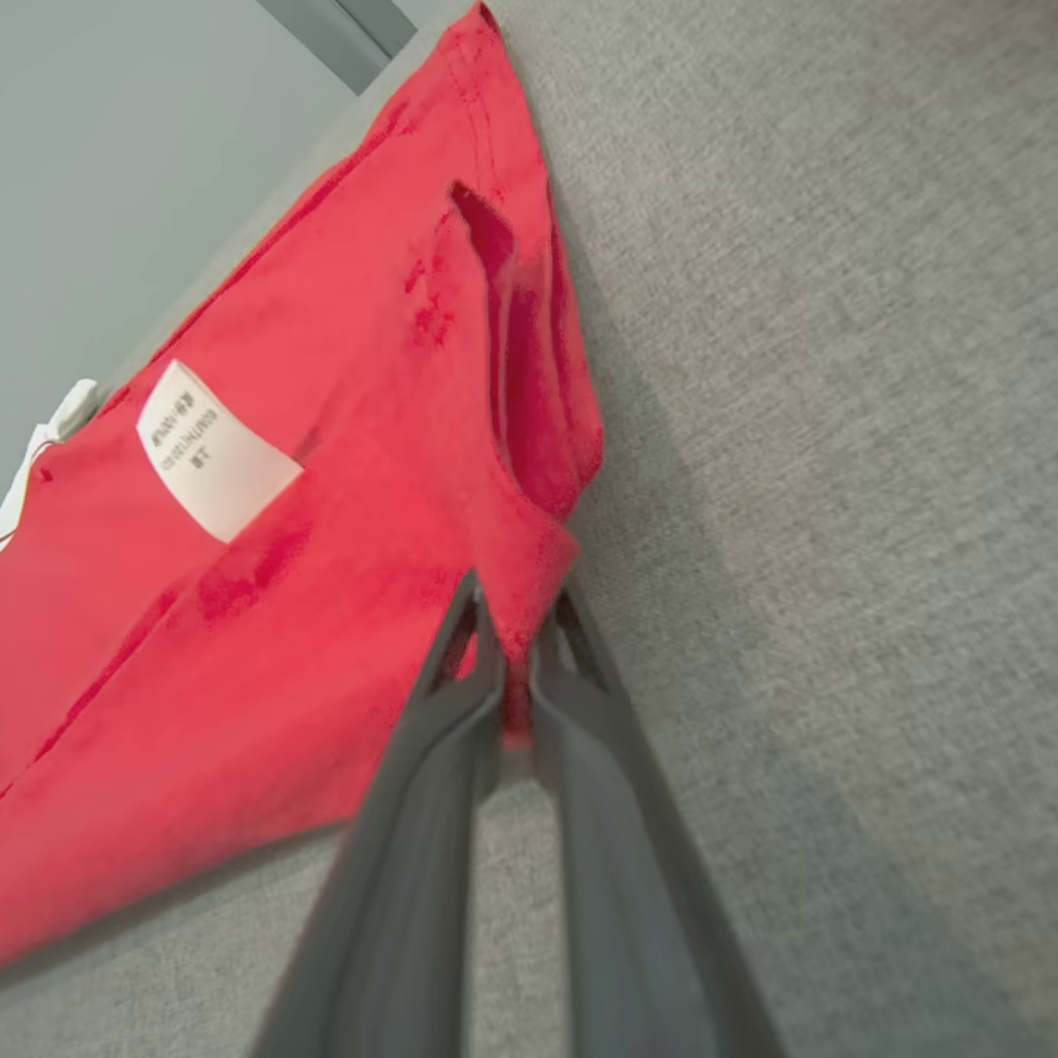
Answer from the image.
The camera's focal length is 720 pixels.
**Question:** Which one is deeper in the image, the red garment or the white care label?
**Answer:** the red garment

